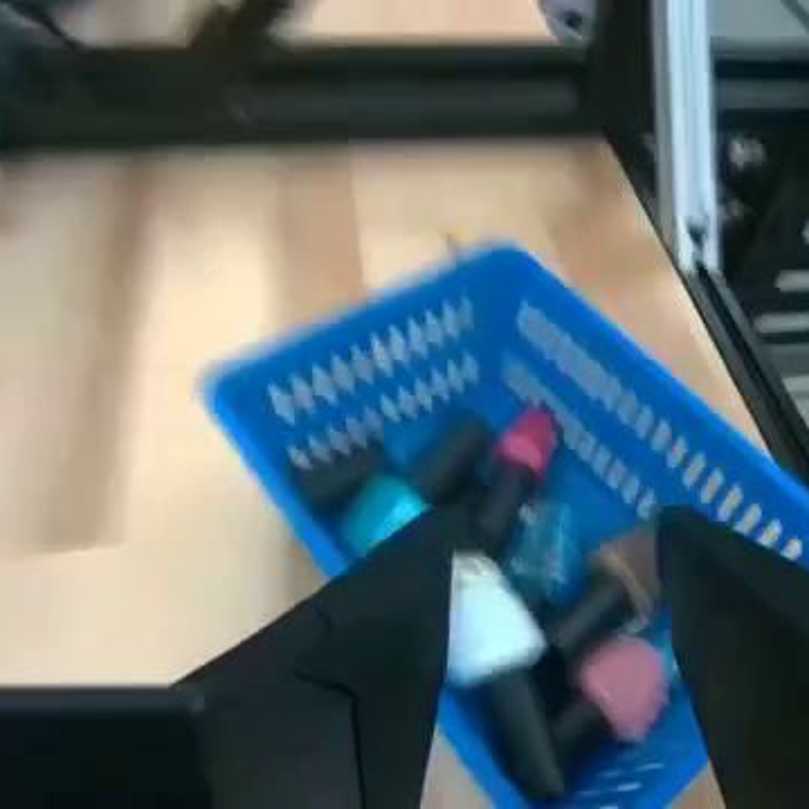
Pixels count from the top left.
Determine the axial distance between the fingertips and the white bottle at 493,630.
A. 1cm B. 2cm C. 4cm D. 7cm
Answer: D.
Relative to the gripper, how far over to the left or right is the white bottle at 493,630? Round it.
Answer: 1cm to the left
To aim the TCP right at the white bottle at 493,630, is that up or down in the image?
A. down B. up
Answer: A.
